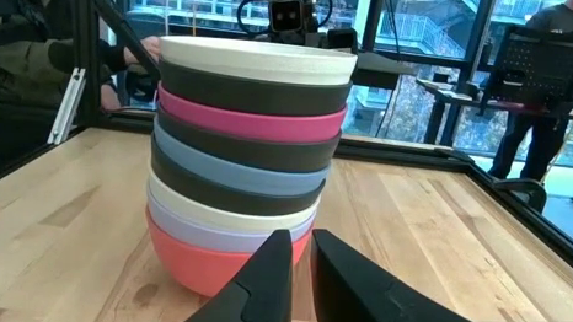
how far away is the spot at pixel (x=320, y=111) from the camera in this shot Looks like 276 mm.
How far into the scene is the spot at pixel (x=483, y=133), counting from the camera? It's about 3720 mm away.
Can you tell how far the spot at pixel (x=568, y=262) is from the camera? Depth: 504 mm.
